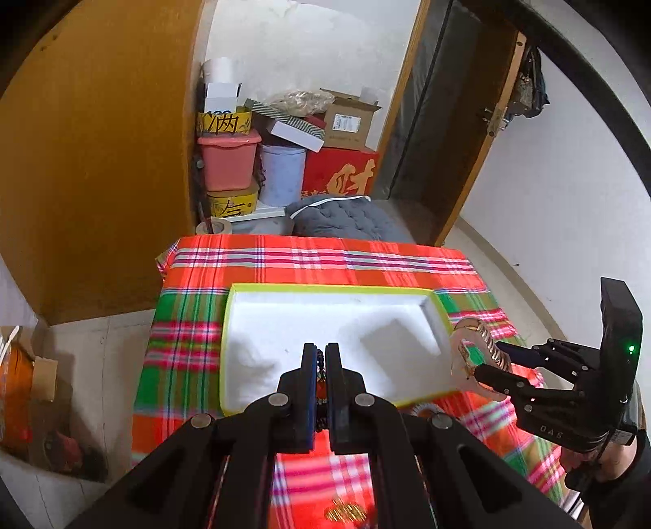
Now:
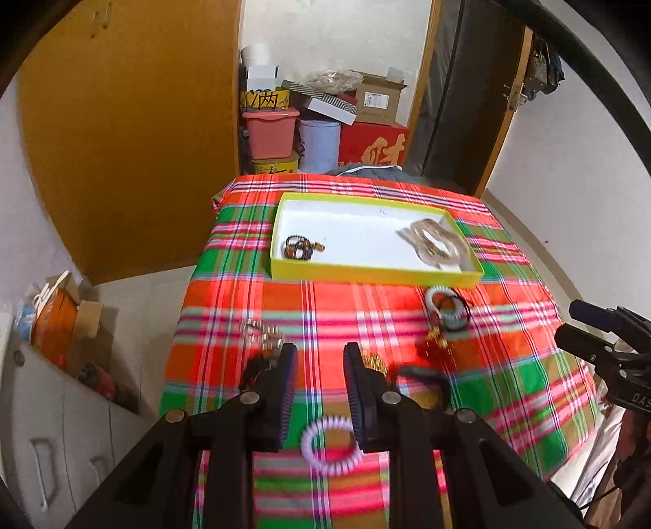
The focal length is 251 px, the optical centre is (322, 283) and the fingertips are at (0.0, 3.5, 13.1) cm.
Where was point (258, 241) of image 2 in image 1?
[204, 356]
